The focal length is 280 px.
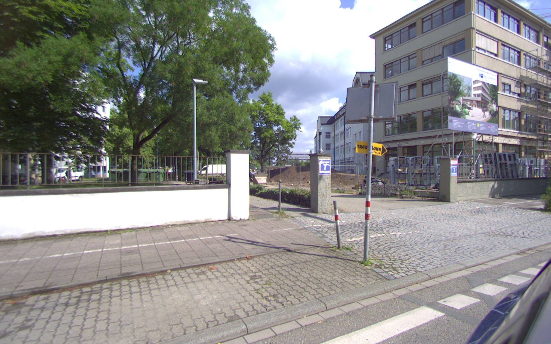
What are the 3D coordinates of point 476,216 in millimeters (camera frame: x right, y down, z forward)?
(6710, 1514, 9352)

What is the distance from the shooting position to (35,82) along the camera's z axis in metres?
10.2

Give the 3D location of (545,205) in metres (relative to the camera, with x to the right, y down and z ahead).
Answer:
(11.38, 1.49, 11.82)

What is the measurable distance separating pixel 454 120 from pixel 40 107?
67.4ft

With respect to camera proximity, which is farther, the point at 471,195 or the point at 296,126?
the point at 296,126

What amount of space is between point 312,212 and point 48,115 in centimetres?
1157

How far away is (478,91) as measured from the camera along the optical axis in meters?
15.2

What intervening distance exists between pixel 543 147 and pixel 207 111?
42.6 metres

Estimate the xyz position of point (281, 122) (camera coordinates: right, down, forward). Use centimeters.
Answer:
(126, -567, 3621)

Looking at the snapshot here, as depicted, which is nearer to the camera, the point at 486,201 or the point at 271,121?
the point at 486,201

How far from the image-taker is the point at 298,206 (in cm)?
1044

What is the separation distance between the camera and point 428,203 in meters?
12.1

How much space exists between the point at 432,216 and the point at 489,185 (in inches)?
319

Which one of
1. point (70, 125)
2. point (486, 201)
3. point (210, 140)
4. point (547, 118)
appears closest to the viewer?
point (70, 125)

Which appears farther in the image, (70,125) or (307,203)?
(70,125)

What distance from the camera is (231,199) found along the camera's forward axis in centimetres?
794

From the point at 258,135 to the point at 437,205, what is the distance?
27.6m

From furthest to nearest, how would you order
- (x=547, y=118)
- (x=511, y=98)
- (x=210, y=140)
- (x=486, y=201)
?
(x=547, y=118) → (x=511, y=98) → (x=210, y=140) → (x=486, y=201)

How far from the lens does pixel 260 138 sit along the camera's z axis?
124 ft

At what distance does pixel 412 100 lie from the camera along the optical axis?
1456 inches

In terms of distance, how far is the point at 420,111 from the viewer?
118ft

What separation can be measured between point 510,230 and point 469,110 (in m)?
9.30

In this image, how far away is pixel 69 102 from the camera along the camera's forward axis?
38.1 feet
